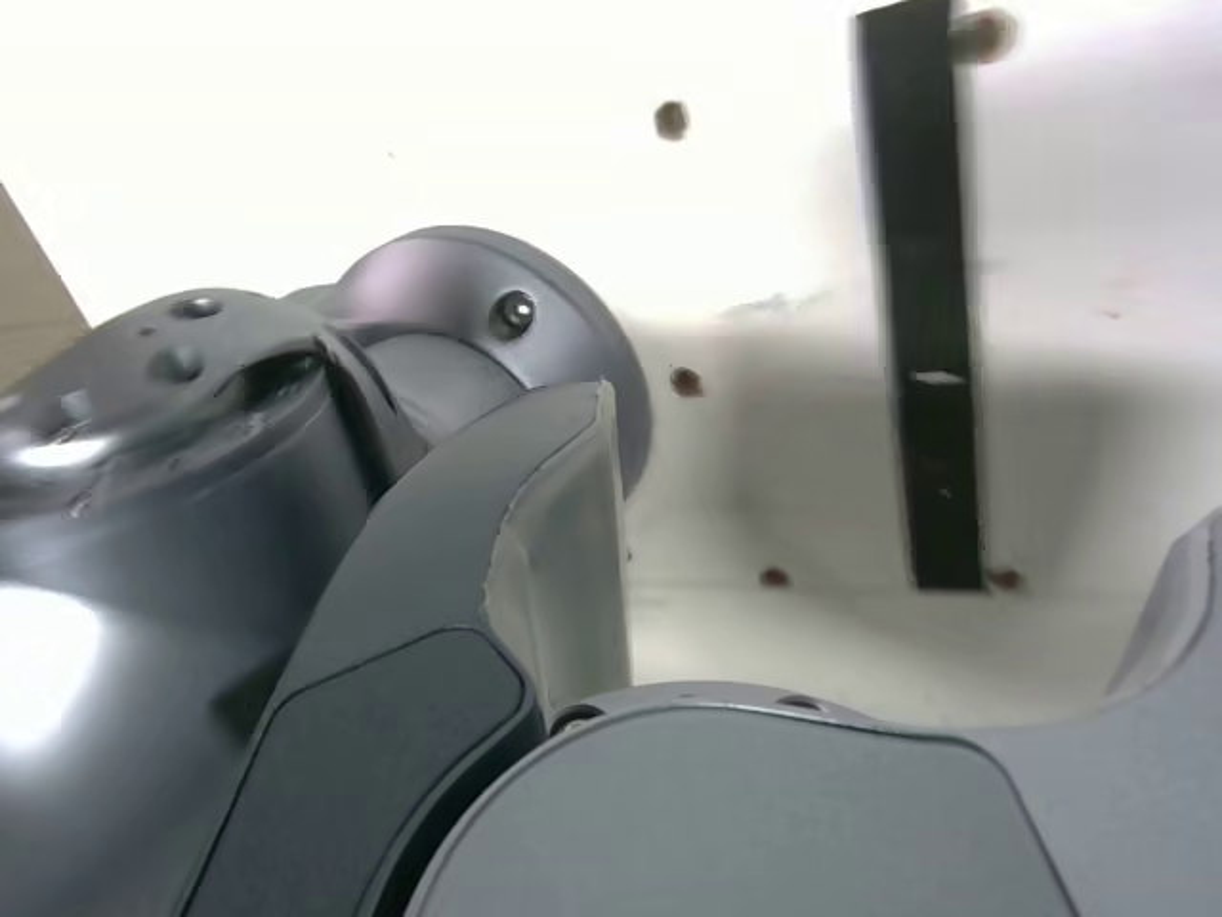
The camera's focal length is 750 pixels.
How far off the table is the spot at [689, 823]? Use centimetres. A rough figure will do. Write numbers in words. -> Fifteen centimetres.
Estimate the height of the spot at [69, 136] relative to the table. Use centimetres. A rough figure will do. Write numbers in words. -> Zero centimetres.
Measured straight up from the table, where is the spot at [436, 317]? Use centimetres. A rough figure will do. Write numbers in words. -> Two centimetres.
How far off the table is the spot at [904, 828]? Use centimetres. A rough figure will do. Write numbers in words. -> Fifteen centimetres.
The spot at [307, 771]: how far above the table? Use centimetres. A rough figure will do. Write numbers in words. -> Fifteen centimetres.
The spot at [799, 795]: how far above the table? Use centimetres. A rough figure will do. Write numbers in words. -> Fourteen centimetres.
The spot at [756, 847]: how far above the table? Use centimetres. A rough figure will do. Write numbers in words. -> Fifteen centimetres.
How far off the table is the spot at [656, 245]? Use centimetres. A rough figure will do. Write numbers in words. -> Zero centimetres.
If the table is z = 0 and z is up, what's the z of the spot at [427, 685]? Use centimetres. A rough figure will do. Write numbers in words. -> Fourteen centimetres.
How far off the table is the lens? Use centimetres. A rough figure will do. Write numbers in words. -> Eighteen centimetres.
